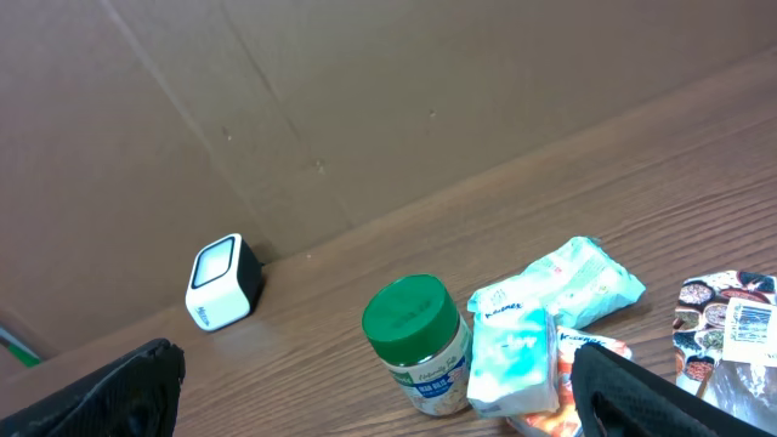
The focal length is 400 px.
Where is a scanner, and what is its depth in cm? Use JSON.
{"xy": [221, 282], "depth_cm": 56.1}
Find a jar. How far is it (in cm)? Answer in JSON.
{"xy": [419, 344], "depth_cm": 25.2}
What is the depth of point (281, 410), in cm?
37.4
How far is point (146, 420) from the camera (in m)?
0.08
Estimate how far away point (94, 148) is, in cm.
63.5
